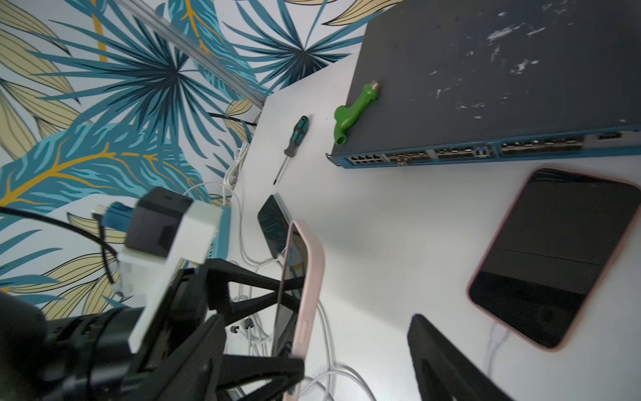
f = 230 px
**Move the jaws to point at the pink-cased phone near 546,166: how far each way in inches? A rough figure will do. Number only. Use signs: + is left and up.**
-9, 0

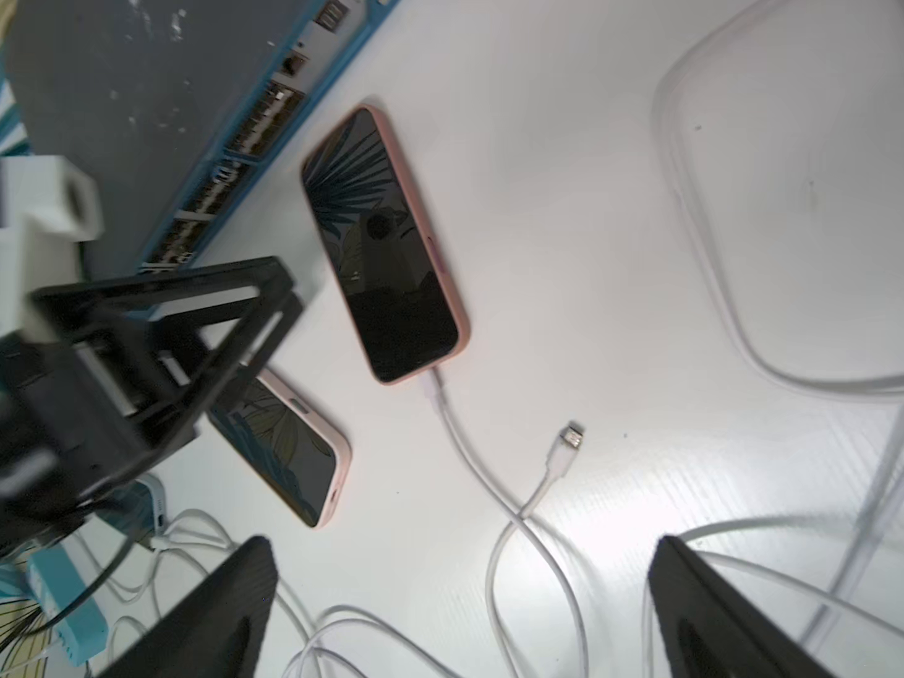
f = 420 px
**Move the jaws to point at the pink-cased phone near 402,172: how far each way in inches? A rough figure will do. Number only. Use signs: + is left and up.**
1, 2

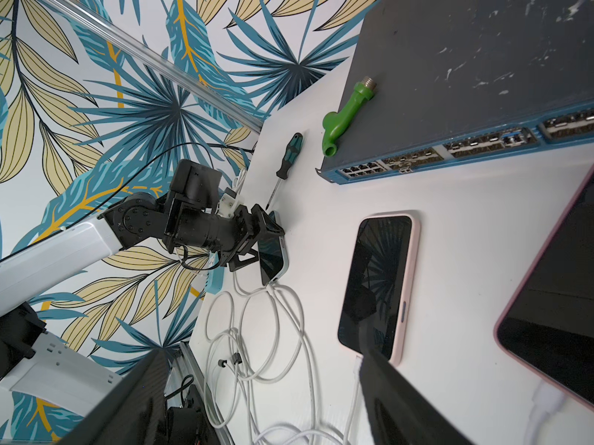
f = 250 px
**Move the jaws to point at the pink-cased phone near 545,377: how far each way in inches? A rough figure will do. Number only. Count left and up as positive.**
-7, -3

